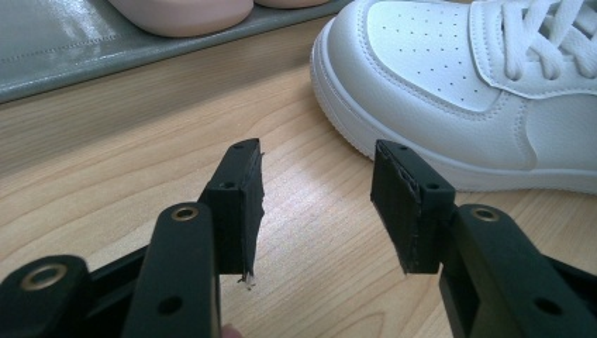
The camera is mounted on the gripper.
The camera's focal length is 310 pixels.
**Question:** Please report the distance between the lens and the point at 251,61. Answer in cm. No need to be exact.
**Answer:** Around 22 centimetres.

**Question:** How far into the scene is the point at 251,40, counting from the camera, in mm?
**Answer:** Around 230 millimetres.

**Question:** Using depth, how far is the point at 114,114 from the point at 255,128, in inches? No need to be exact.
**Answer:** Around 3 inches.

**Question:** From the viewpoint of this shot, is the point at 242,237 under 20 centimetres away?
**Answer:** Yes.

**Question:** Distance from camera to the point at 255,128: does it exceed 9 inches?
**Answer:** No.

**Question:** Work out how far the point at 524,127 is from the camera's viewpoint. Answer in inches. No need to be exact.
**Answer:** Around 7 inches.

